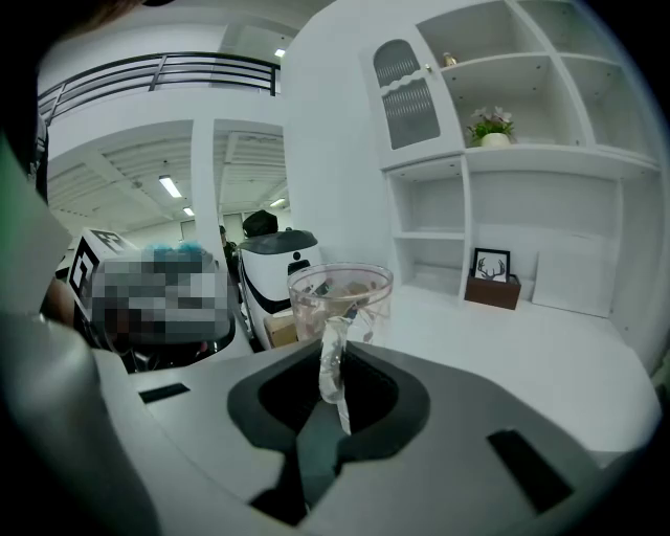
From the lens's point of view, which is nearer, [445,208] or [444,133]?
[444,133]

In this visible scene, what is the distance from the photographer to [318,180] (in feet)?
3.95

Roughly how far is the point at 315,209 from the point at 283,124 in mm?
1231

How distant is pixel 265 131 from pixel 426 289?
88.01 inches

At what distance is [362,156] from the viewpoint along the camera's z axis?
33.34 inches

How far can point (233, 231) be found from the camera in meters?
4.41

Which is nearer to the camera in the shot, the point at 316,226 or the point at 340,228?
the point at 340,228

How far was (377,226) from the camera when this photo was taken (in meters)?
0.91

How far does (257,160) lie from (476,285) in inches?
132.63

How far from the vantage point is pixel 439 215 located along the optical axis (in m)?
0.63

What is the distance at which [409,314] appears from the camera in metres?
0.49

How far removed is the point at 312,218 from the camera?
139.4 centimetres

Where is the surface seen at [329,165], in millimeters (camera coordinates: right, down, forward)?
(-52, -756, 1076)

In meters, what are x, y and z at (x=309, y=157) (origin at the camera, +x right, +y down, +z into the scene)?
(-0.237, -0.960, 1.229)

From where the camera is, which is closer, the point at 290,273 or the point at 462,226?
the point at 462,226

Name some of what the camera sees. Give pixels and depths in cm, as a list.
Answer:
- cup (338, 303): 11.0 cm

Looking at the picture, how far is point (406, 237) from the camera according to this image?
0.56m

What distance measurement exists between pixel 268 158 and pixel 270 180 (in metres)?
1.06
